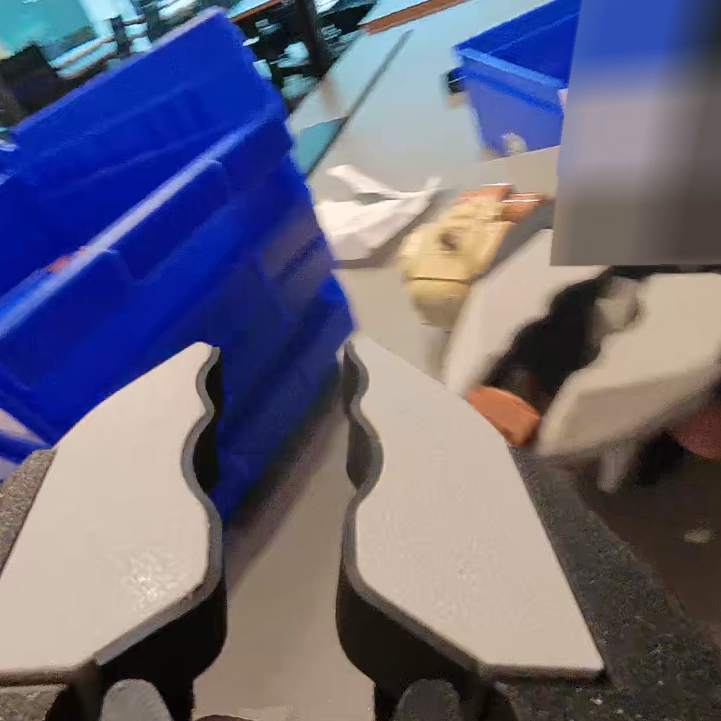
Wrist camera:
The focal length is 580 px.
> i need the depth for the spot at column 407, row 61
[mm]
~1311 millimetres.
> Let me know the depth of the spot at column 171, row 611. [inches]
~2.5 inches.
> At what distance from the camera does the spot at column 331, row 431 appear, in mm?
~369 millimetres.
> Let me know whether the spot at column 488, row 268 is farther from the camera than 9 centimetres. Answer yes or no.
Yes.
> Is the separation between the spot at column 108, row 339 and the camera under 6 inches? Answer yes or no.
No.
